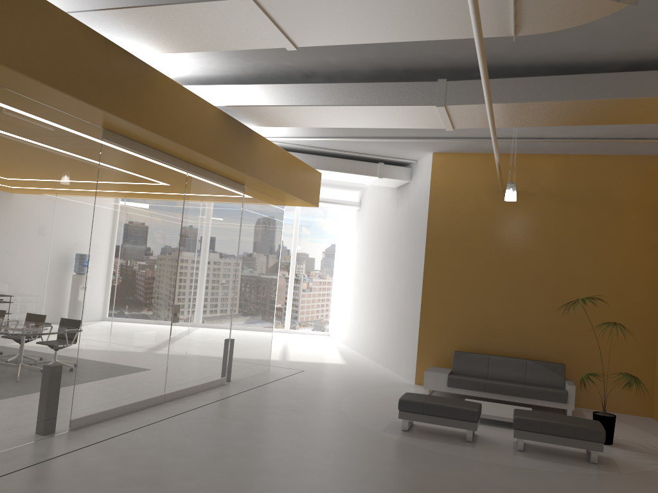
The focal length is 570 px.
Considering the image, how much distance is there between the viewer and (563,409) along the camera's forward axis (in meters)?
9.65

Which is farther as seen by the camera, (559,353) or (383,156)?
(383,156)

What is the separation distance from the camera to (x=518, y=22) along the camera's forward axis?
4.73m

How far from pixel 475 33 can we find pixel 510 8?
21.0 inches

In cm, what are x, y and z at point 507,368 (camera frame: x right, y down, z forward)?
(312, 213, 998)

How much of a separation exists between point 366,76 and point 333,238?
11773mm

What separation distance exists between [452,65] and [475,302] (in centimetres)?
521

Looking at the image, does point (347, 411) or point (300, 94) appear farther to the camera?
point (347, 411)

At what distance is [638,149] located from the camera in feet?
31.6

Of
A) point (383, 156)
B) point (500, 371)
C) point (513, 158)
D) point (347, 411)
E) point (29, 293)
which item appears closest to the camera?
point (29, 293)

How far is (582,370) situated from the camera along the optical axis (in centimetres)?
1000

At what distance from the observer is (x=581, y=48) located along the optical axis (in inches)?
236

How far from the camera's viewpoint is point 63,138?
5.73 m

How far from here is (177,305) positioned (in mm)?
7836

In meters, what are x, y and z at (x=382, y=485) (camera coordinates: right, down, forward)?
(0.49, 2.20, 5.25)

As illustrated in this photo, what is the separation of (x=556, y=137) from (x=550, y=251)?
7.05ft

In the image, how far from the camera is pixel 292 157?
33.0 ft

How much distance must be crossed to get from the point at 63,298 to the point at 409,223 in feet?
25.3

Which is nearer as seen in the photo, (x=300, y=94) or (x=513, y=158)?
(x=300, y=94)

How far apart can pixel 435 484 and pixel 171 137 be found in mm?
4683

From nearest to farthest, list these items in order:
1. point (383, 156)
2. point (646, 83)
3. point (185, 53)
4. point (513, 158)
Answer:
point (646, 83), point (185, 53), point (513, 158), point (383, 156)

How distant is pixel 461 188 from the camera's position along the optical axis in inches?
430

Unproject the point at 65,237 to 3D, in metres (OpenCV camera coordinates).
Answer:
(-2.70, -0.09, 5.82)
